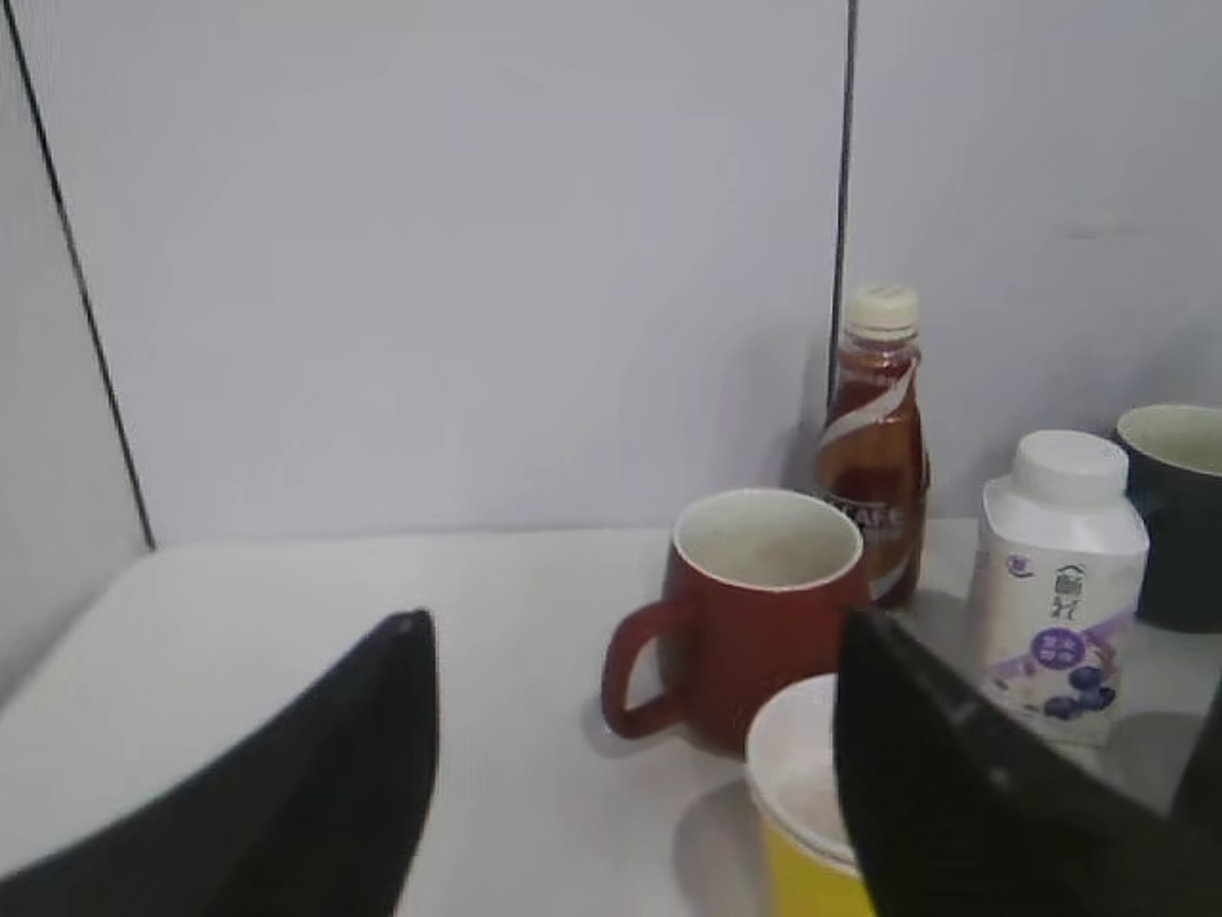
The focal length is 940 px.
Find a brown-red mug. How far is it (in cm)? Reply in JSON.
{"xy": [745, 612], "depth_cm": 35.3}
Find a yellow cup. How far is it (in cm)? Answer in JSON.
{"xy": [814, 803], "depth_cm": 27.6}
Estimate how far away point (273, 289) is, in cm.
49.4
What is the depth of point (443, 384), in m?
0.518
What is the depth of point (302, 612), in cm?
47.7
